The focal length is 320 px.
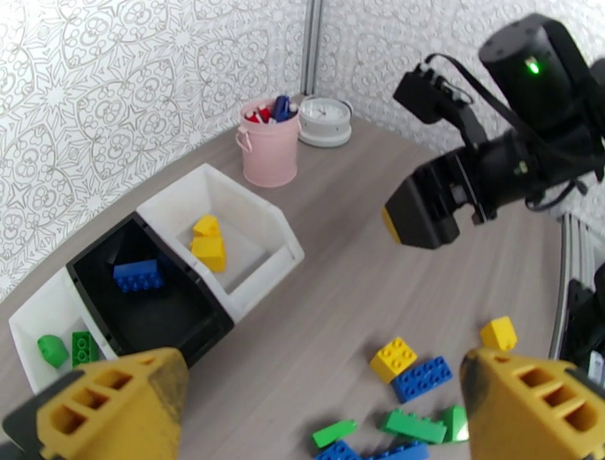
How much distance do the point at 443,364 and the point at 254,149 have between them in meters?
0.383

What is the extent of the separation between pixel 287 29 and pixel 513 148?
0.626 metres

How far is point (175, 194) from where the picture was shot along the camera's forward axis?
384 millimetres

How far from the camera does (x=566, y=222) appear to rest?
521 millimetres

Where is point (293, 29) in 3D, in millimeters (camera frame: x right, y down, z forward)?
(-58, -453, 653)

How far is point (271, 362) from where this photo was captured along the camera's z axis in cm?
31.4

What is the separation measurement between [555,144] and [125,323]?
464 millimetres

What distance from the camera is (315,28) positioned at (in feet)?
2.212

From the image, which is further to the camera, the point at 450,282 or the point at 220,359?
the point at 450,282

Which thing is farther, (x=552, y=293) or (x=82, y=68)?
(x=552, y=293)

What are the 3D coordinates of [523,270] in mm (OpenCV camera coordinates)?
(333, 82, 425)

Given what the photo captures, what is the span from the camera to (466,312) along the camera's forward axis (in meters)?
0.372

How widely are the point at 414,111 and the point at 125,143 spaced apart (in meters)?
0.462

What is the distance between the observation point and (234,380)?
29.4 cm

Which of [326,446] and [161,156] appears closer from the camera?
[326,446]

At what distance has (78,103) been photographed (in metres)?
0.336

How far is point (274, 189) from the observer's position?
0.502 metres
